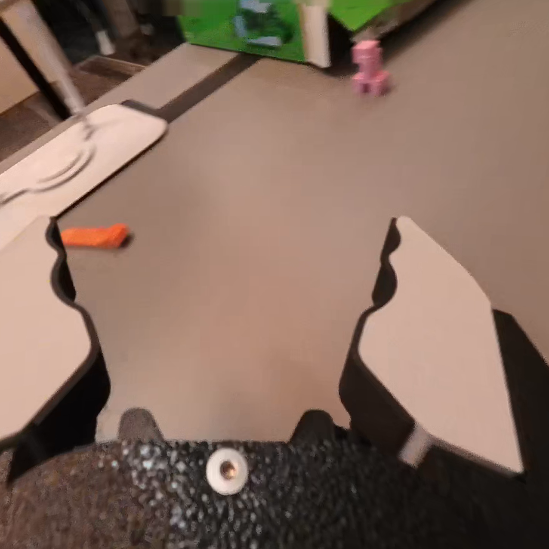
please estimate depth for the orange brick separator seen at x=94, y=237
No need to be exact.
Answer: 26 centimeters or so.
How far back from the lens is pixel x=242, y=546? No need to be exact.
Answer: It's about 5 centimeters away.
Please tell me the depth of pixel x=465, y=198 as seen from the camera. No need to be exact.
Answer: Its depth is about 22 centimeters.
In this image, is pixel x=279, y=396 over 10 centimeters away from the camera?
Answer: yes
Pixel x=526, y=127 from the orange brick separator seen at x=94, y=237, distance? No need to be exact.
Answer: I'd say 31 centimeters.
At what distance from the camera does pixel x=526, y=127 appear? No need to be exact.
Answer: It's 24 centimeters away.
